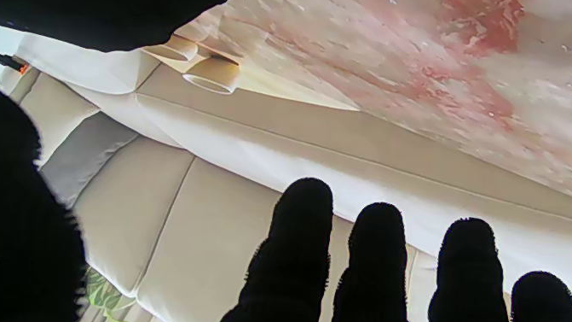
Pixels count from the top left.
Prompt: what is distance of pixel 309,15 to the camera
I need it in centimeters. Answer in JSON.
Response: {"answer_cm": 38.1}

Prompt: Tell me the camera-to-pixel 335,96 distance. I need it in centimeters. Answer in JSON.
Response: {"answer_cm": 58.6}

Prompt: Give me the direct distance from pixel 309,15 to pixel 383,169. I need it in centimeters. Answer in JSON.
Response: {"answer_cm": 25.9}

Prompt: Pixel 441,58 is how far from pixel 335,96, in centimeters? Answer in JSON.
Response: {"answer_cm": 26.9}

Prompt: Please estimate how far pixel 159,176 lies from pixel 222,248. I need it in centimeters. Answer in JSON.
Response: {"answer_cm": 18.5}

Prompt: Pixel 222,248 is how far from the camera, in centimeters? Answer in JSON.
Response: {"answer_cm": 65.2}

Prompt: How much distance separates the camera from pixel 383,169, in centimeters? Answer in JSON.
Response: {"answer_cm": 57.9}

